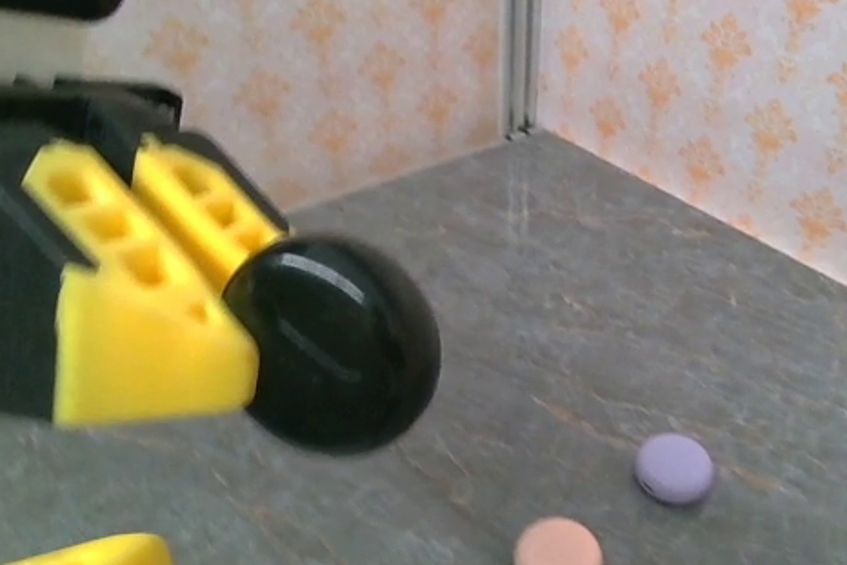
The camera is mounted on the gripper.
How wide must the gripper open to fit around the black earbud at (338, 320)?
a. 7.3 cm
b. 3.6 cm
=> b
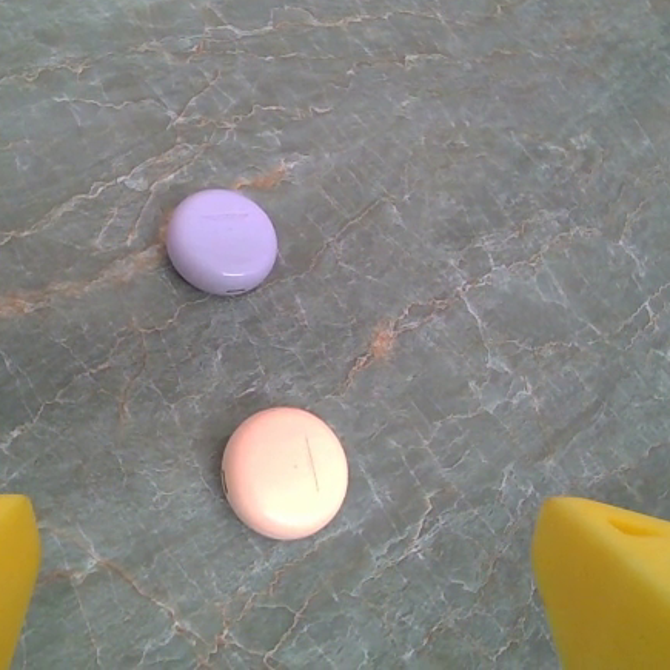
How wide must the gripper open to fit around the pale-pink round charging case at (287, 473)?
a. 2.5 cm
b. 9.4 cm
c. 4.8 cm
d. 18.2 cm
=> c
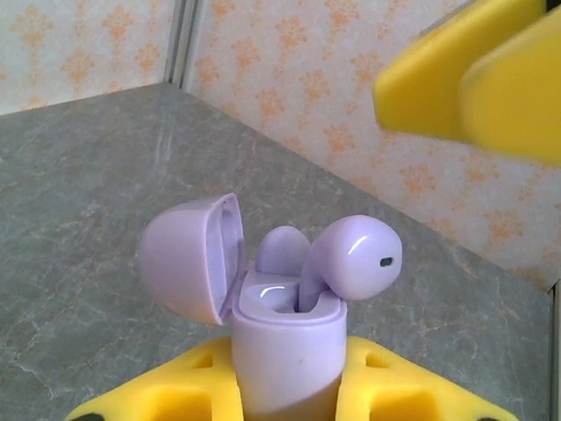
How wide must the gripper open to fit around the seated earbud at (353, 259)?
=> 1.8 cm
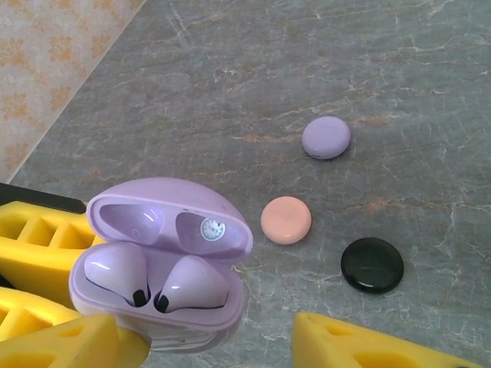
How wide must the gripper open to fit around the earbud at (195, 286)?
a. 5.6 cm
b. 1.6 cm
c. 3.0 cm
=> b
